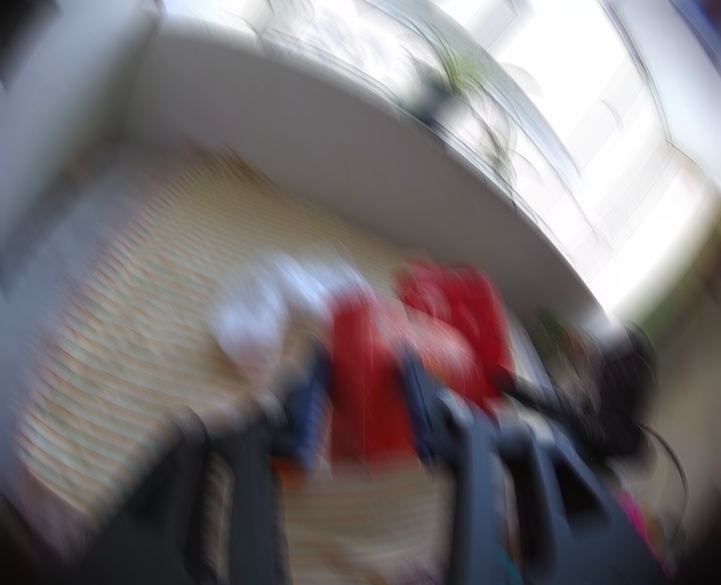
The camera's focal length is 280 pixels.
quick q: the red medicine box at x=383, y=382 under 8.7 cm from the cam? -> No
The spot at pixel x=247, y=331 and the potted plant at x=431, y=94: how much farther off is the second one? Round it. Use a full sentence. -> The range offset of the potted plant at x=431, y=94 beyond the spot at pixel x=247, y=331 is 31 cm.
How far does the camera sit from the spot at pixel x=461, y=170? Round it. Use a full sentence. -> The z-distance from the camera to the spot at pixel x=461, y=170 is 38 cm.
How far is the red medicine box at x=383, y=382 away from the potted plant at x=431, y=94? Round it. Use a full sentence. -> The red medicine box at x=383, y=382 and the potted plant at x=431, y=94 sit about 60 cm from each other.
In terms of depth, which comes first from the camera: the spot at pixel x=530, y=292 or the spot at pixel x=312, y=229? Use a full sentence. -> For the spot at pixel x=530, y=292 versus the spot at pixel x=312, y=229, closer to the camera is the spot at pixel x=312, y=229.
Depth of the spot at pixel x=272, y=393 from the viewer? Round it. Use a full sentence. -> Relative to the camera, the spot at pixel x=272, y=393 sits at a depth of 18 cm.
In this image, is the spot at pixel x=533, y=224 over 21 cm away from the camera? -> Yes
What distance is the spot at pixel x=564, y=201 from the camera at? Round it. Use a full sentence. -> From where the picture was taken, the spot at pixel x=564, y=201 is about 138 cm away.
